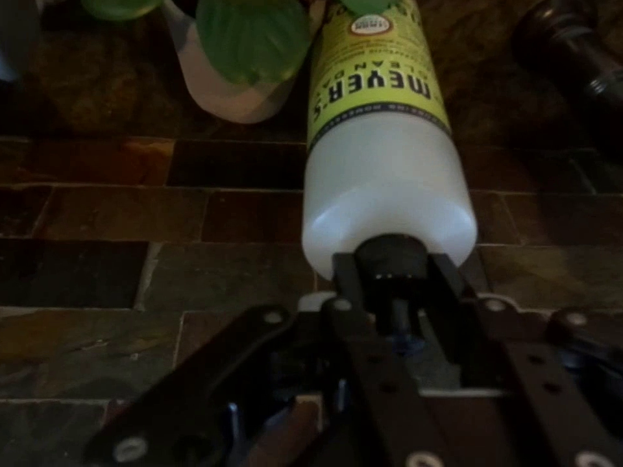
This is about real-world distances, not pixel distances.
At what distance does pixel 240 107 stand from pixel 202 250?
0.085 meters

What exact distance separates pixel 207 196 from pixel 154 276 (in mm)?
68

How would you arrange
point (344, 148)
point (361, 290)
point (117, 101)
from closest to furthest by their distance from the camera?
point (361, 290) < point (344, 148) < point (117, 101)

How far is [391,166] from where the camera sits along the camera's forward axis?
6.25 inches

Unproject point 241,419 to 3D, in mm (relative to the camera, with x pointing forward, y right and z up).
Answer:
(104, -15, -41)

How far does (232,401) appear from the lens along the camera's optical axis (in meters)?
0.097

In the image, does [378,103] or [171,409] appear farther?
[378,103]

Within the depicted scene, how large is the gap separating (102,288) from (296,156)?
0.511 ft

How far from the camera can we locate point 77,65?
297mm

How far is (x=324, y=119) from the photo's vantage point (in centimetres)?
19.0

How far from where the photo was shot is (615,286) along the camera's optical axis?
0.908ft

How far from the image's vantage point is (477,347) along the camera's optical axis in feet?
0.396

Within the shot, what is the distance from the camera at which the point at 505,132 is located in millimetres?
350

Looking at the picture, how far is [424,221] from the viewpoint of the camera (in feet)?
0.531

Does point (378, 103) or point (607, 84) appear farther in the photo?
point (607, 84)

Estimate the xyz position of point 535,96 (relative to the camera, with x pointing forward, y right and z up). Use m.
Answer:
(0.328, 0.152, 0.093)

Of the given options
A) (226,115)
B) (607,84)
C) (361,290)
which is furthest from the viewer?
(226,115)

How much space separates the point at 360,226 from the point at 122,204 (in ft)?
0.629

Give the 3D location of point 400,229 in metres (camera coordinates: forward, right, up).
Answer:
(0.164, 0.030, 0.001)

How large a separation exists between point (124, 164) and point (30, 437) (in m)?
0.179

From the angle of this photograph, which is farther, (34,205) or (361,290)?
(34,205)

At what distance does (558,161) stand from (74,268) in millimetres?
331

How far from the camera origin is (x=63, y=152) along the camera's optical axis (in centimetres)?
32.6
